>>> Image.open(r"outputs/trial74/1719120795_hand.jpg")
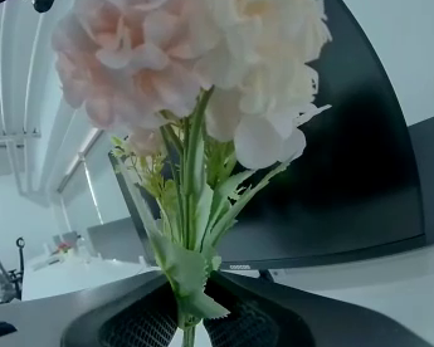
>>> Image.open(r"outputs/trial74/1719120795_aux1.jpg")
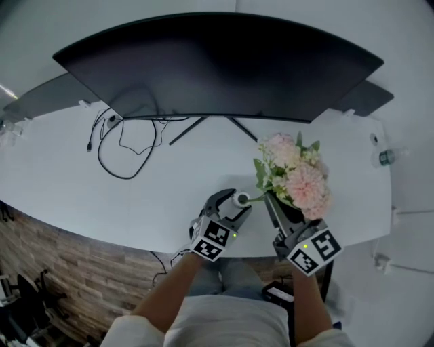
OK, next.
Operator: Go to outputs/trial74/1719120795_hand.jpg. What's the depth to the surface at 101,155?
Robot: 138.0 cm
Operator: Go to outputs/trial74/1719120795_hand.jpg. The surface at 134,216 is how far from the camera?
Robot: 49.6 cm
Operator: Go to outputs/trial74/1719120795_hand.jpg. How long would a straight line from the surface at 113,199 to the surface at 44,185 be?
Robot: 216.1 cm
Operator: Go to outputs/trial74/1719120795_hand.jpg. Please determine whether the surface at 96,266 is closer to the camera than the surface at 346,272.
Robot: No
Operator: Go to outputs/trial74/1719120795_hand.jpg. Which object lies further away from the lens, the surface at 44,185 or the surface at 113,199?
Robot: The surface at 44,185
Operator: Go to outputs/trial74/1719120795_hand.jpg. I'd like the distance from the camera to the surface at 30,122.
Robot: 109.8 cm
